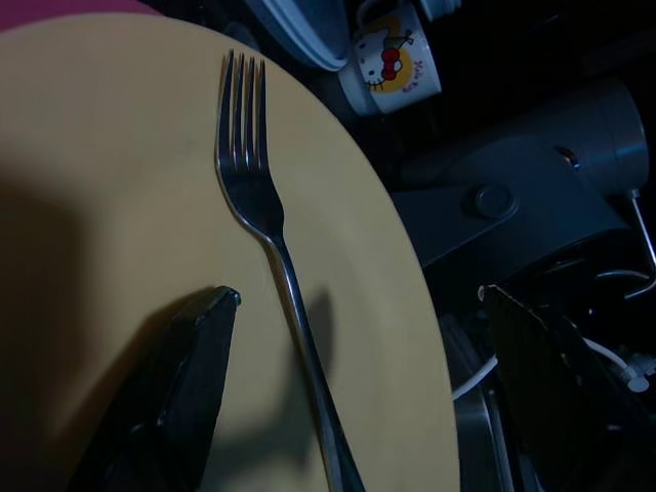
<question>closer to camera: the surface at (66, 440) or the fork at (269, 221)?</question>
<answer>surface at (66, 440)</answer>
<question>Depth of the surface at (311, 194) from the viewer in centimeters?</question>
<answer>15.9</answer>
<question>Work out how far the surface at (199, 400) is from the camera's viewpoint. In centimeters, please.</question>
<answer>7.7</answer>
